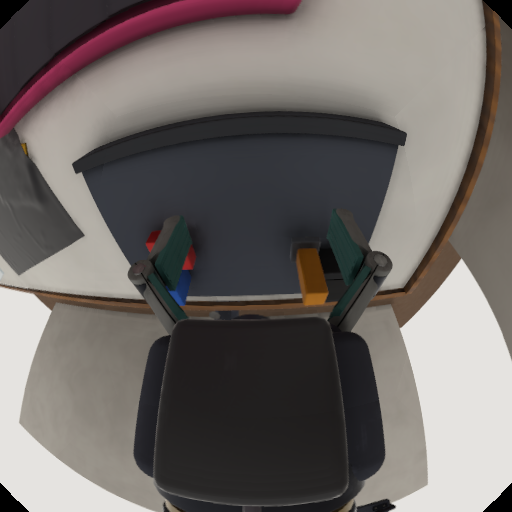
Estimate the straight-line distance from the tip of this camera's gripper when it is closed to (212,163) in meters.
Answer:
0.09

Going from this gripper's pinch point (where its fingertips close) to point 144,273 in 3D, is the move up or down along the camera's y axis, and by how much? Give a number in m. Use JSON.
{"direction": "down", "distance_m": 0.030}

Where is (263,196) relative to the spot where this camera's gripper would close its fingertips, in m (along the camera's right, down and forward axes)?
(0.006, -0.040, 0.069)

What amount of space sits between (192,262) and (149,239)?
5.7 centimetres

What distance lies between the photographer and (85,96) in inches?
5.13

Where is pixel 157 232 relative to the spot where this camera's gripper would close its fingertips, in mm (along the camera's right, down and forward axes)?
(-113, -6, 80)

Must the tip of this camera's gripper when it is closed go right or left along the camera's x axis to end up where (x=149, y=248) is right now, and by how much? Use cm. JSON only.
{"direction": "left", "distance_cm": 12.0}

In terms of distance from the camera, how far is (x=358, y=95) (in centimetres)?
15.2

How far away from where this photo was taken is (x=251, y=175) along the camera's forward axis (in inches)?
7.35

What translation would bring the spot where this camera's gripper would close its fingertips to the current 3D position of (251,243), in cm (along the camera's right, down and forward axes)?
(-0.7, 0.6, 11.4)

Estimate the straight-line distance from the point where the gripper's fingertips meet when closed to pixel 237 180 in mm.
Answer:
79

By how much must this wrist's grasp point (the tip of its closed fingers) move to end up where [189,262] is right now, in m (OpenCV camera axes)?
(-0.077, 0.028, 0.090)

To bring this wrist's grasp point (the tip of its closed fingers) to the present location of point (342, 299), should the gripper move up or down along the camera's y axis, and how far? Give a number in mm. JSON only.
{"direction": "down", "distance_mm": 39}

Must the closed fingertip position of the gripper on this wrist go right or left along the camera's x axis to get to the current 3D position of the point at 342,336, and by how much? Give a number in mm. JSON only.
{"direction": "right", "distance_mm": 24}

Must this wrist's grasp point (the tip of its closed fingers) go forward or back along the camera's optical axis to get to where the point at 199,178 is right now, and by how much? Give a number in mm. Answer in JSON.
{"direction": "forward", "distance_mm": 52}

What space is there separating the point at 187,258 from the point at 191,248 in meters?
0.02

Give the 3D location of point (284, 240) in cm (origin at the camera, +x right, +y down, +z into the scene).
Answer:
(3.4, -1.9, 24.6)

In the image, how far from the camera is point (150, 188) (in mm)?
191

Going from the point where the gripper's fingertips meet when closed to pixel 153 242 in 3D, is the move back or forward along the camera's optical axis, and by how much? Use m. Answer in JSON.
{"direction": "forward", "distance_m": 0.069}

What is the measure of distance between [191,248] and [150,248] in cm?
4.8
